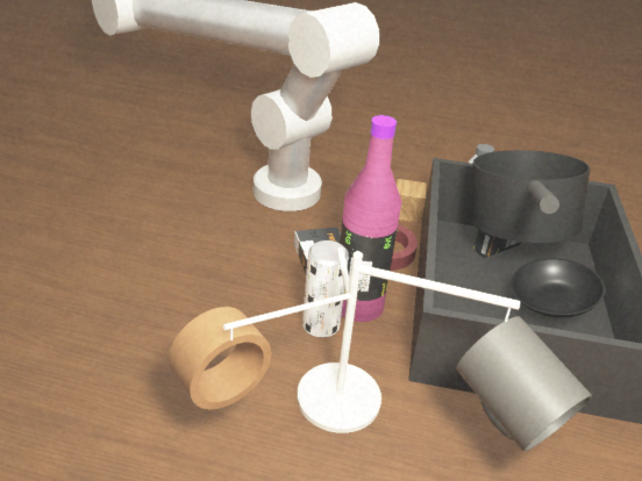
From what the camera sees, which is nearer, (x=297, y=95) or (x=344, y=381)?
(x=344, y=381)

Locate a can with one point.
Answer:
(323, 287)

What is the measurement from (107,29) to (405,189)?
1.945 feet

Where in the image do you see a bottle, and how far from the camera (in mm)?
(372, 220), 879 mm

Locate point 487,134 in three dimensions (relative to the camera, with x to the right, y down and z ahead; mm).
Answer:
(374, -239, 1513)

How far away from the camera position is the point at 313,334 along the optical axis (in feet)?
3.100

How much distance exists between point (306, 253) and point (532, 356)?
0.453 metres

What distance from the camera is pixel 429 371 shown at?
883mm

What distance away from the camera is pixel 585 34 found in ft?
7.105

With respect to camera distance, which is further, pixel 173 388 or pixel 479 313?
pixel 479 313

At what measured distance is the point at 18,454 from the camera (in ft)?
2.516

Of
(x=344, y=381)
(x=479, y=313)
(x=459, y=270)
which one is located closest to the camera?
(x=344, y=381)

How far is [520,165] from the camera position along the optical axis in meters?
1.110

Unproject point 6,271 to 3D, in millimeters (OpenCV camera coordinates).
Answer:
(-467, 45, 1013)

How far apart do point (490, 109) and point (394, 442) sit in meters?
1.026

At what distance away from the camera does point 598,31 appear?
219.6cm

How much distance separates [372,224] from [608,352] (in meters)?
0.321

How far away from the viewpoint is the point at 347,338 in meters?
0.797

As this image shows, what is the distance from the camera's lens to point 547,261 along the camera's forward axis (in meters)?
1.034

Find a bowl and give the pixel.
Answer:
[557,287]
